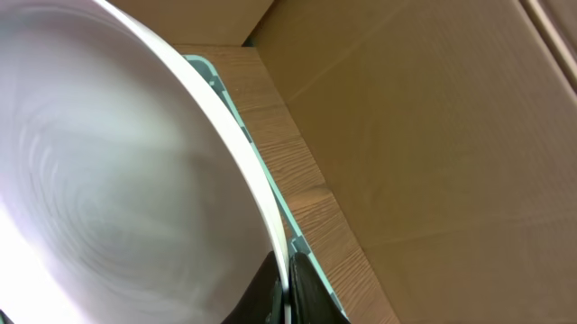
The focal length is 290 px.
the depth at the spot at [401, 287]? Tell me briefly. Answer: Somewhere near 59.0 cm.
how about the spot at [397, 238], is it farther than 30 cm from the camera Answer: Yes.
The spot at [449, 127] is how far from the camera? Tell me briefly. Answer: Estimated at 46.3 cm.
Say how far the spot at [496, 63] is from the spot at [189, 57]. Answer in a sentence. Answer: That's roughly 44.8 cm.
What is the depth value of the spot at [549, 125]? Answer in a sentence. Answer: It's 38.2 cm away.
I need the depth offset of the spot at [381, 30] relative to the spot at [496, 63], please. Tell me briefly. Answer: Around 9.3 cm, I think.
